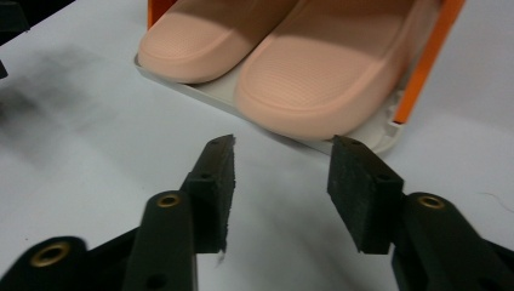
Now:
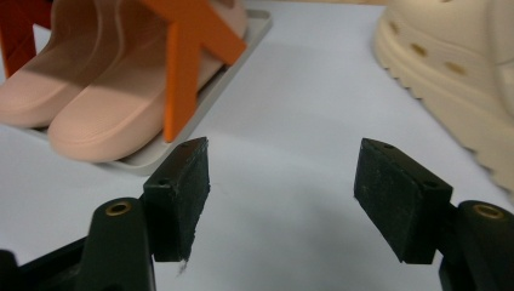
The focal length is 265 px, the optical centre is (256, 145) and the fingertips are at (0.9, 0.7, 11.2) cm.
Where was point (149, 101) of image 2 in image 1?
[382, 60]
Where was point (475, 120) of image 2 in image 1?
out of view
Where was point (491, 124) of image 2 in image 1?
out of view
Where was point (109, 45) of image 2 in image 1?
out of view
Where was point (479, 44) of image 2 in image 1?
out of view
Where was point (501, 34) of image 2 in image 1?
out of view
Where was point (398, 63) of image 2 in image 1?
out of view
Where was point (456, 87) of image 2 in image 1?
out of view
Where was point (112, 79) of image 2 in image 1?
[303, 28]
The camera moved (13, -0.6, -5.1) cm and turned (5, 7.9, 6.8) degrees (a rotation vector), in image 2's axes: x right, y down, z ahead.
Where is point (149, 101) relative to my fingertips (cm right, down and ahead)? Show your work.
In image 1: (382, 60)
Lens distortion: small
With the camera's turn undone = (382, 60) rotated by (-5, -7.9, -6.8) degrees = (329, 77)
Parallax in x = 329 - 149 = 180 px
Pixels from centre = 329 - 256 = 73 px
Depth = (focal length * move right - pixels from centre * move ahead) / parallax = (265 * 13 - 73 * (-5.1)) / 180 = (3445 - (-372.3)) / 180 = 3817.3 / 180 = 21.2 cm
Right of the camera = (x - centre x) * depth / focal length = (149 - 256) * 21.2 / 265 = -8.6 cm
Down from the camera = (y - centre y) * depth / focal length = (101 - 145) * 21.2 / 265 = -3.5 cm
From the fingertips = (right, down, depth) - fingertips = (-8.6, -3.5, 21.2) - (0.9, 0.7, 11.2) = (-9.5, -4.2, 10.0) cm
Would closing now pinch that exact spot? no
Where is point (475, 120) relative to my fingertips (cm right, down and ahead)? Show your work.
In image 1: out of view, so can't triangulate
Estimated depth: about 16.9 cm
Right of the camera: about 14.2 cm
Down from the camera: about -1.6 cm
From the fingertips = (right, down, depth) - fingertips = (14.2, -1.6, 16.9) - (0.9, 0.7, 11.2) = (13.3, -2.3, 5.7) cm
Would closing now pinch that exact spot? no
